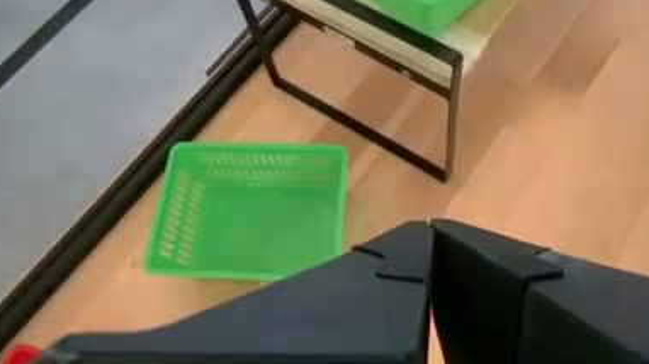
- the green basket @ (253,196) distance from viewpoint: 50.7 centimetres.
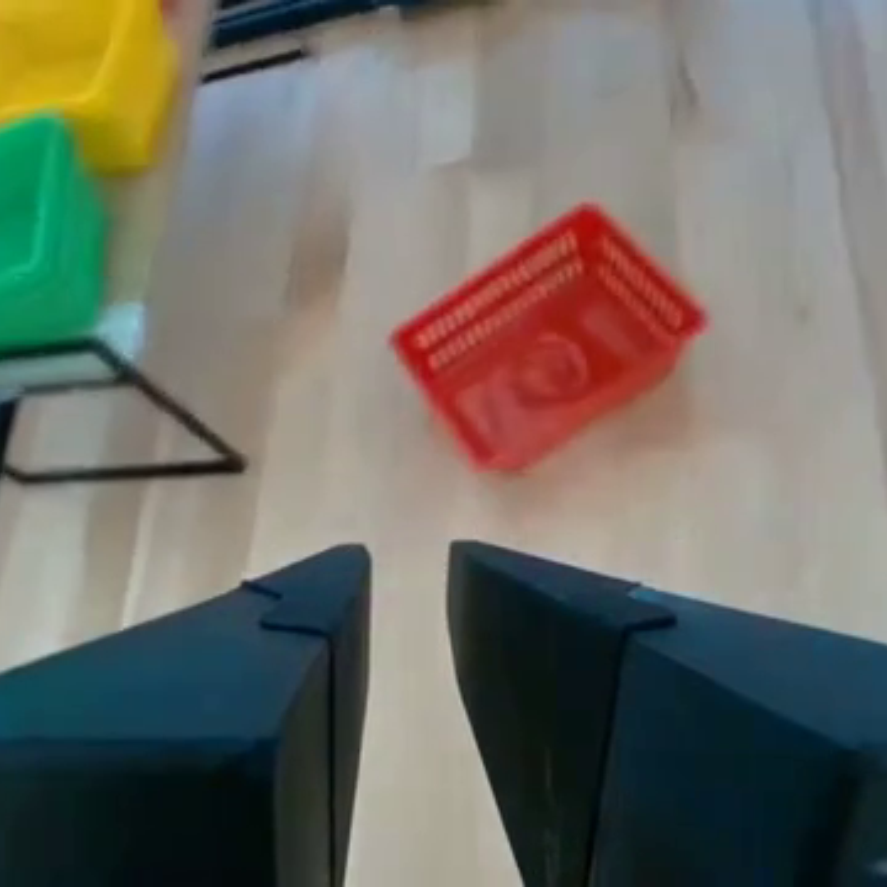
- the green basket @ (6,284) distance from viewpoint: 41.2 centimetres.
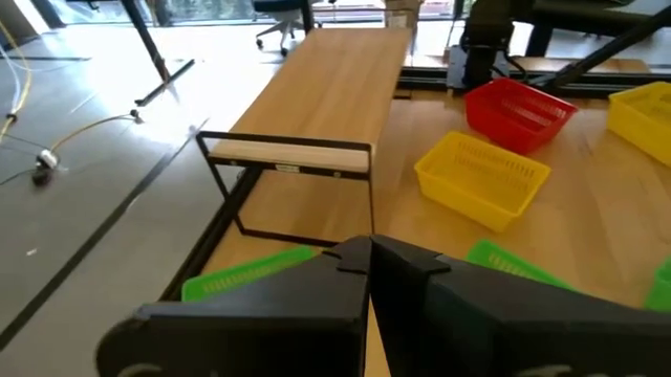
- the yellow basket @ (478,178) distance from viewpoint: 54.5 centimetres.
